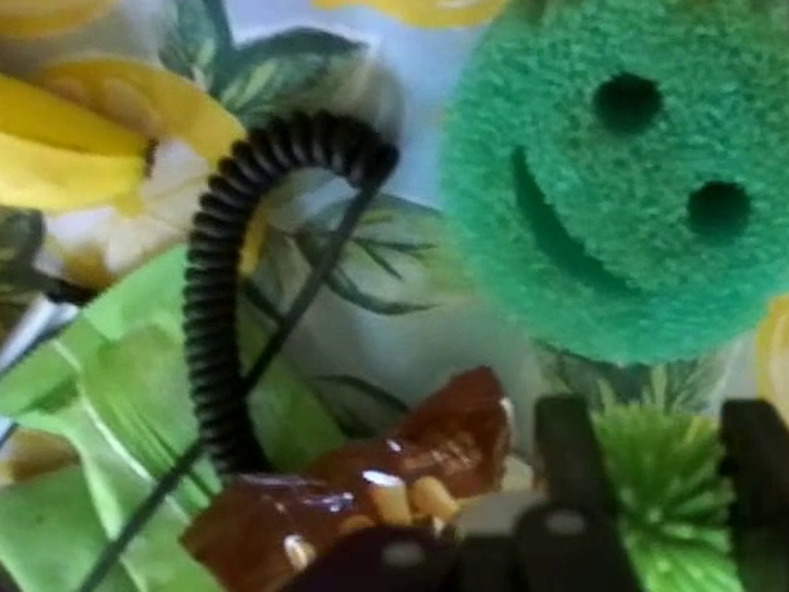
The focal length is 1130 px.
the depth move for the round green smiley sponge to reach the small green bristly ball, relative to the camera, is closer
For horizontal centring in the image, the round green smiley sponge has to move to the left.
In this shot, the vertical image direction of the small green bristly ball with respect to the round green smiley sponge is down.
